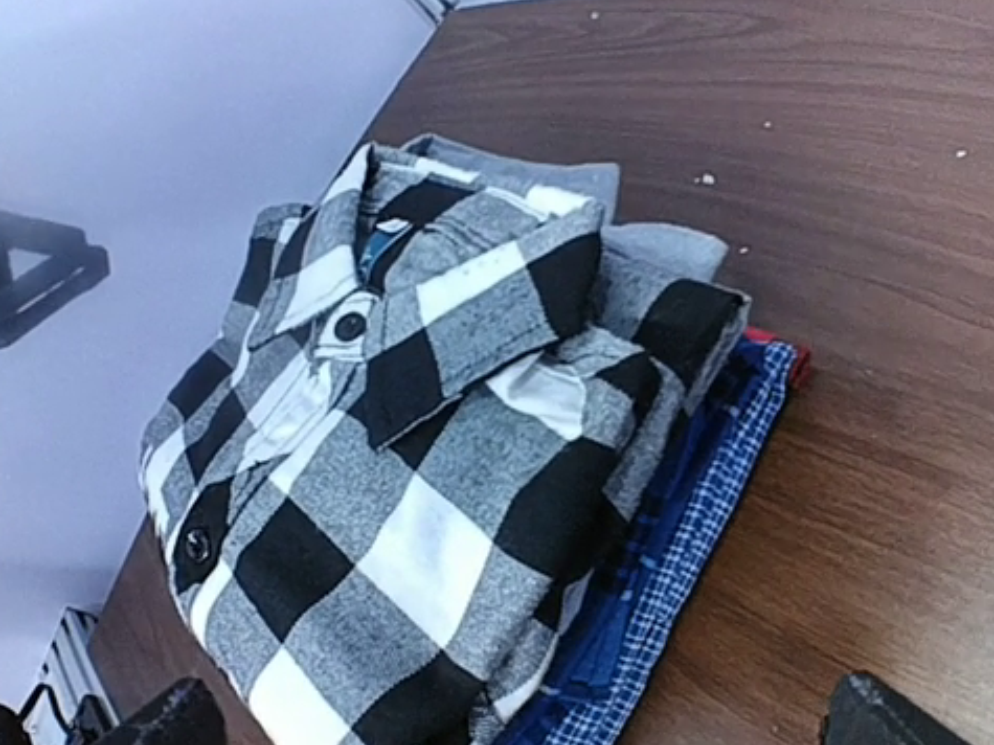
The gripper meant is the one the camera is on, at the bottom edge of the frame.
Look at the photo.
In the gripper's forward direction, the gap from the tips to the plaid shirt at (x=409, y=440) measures 12.5 cm.
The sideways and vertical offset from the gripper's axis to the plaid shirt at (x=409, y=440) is 3.5 cm left and 2.5 cm down.
